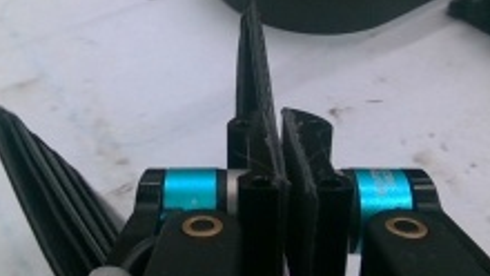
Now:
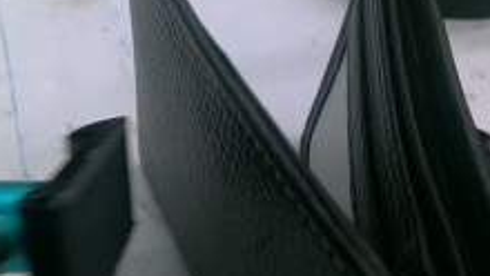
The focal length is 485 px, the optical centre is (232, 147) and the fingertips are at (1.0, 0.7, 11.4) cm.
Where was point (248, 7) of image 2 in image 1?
[176, 58]
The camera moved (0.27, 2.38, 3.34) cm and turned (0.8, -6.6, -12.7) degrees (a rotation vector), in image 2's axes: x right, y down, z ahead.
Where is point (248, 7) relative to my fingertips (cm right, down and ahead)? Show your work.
In image 1: (176, 58)
Lens distortion: small
Without the rotation = (176, 58) rotated by (-0.8, 6.6, 12.7) degrees = (252, 61)
Parallax in y = 61 - 7 = 54 px
Pixels from centre = 61 - 147 = -86 px
Depth = (focal length * move down - pixels from centre * move ahead) / parallax = (485 * 2.38 - (-86) * 3.34) / 54 = (1154.3 - (-287.24)) / 54 = 1441.54 / 54 = 26.7 cm
Right of the camera = (x - centre x) * depth / focal length = (248 - 232) * 26.7 / 485 = 0.9 cm
Down from the camera = (y - centre y) * depth / focal length = (7 - 147) * 26.7 / 485 = -7.7 cm
Offset = (right, down, depth) - fingertips = (0.9, -7.7, 26.7) - (1.0, 0.7, 11.4) = (-0.1, -8.4, 15.3) cm
If I closed now, would that point be between the fingertips? no
